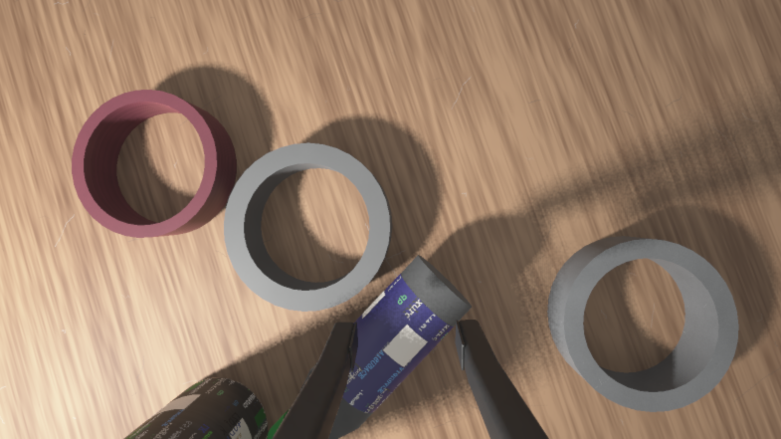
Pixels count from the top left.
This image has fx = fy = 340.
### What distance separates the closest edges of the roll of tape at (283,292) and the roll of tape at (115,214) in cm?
1.2

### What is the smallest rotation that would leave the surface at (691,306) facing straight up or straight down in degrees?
90

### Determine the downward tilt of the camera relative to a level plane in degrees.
86

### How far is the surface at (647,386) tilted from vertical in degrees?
0

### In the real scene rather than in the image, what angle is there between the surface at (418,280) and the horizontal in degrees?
40

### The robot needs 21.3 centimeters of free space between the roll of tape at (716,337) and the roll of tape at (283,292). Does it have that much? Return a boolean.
false

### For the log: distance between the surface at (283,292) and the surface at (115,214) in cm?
11.8

